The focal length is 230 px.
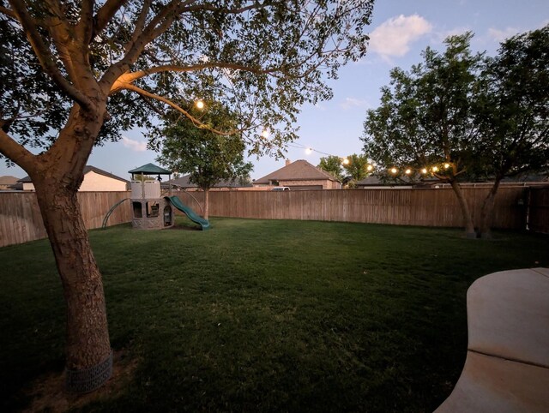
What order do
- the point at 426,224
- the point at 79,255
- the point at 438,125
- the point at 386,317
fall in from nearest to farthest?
the point at 79,255 → the point at 386,317 → the point at 438,125 → the point at 426,224

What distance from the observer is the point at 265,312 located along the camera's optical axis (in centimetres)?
344

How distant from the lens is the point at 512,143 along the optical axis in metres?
7.61

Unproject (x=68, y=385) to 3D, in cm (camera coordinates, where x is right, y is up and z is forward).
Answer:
(-184, -159, 209)

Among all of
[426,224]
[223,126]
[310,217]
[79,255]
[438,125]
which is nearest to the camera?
[79,255]

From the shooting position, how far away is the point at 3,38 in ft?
11.8

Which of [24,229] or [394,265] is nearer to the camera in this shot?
[394,265]

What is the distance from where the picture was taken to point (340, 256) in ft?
20.7

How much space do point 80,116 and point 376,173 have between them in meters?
11.8

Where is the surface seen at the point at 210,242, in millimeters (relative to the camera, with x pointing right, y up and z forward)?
(-2327, -1296, 8539)

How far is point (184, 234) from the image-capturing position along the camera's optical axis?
1047 centimetres

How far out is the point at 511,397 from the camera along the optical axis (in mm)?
1820

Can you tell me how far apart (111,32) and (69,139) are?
3927 mm

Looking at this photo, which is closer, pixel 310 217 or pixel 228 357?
pixel 228 357

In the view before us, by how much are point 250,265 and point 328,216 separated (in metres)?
10.1

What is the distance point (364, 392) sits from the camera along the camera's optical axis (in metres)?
2.03

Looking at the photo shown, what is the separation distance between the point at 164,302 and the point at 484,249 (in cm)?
865

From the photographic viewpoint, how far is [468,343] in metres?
2.50

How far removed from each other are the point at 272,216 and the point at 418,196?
8.86 m

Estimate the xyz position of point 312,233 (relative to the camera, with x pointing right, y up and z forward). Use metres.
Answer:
(1.65, -1.17, 10.16)

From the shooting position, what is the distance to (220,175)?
15.0 m

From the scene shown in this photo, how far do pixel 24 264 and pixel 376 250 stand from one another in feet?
31.0

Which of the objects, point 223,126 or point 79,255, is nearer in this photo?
point 79,255
